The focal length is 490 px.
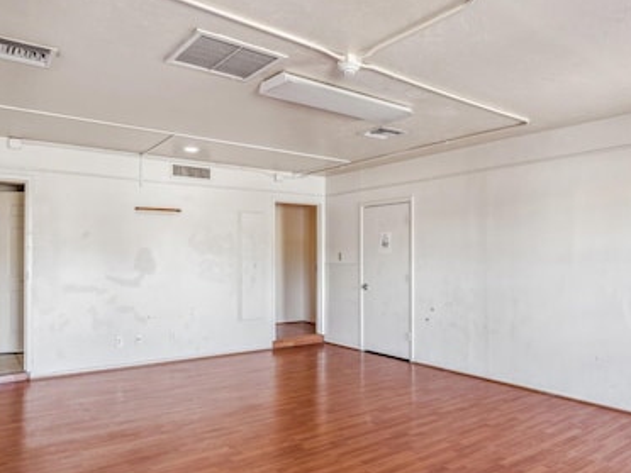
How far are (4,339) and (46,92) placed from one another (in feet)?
14.0

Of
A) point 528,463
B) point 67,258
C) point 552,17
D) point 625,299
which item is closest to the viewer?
point 552,17

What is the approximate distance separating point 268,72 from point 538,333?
3542 mm

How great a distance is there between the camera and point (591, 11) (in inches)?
92.8

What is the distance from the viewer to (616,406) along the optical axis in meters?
4.07

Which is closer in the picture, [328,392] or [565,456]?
[565,456]

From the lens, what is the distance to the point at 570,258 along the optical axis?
4448 mm

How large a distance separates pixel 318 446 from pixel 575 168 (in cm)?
337

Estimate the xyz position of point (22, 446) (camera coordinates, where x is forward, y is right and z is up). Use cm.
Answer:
(360, -205, -149)

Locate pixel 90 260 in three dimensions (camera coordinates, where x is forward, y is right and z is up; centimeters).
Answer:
(589, -258, -28)

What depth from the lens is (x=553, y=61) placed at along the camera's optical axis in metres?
3.01

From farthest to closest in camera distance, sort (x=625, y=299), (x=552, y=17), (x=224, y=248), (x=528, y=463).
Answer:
(x=224, y=248), (x=625, y=299), (x=528, y=463), (x=552, y=17)

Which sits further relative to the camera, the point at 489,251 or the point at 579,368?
the point at 489,251

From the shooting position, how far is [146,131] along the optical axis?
4.93 metres

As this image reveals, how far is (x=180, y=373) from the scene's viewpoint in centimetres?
573

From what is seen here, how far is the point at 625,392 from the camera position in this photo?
4.02 m

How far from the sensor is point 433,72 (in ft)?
10.5

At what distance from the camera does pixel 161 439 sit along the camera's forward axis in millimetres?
3685

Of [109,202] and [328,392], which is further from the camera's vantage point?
[109,202]

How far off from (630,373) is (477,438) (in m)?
1.60

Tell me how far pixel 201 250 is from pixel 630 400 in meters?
5.11

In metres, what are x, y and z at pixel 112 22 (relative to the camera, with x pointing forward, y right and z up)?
(2.63, -1.03, 1.10)

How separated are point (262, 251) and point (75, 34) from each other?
4.54 metres
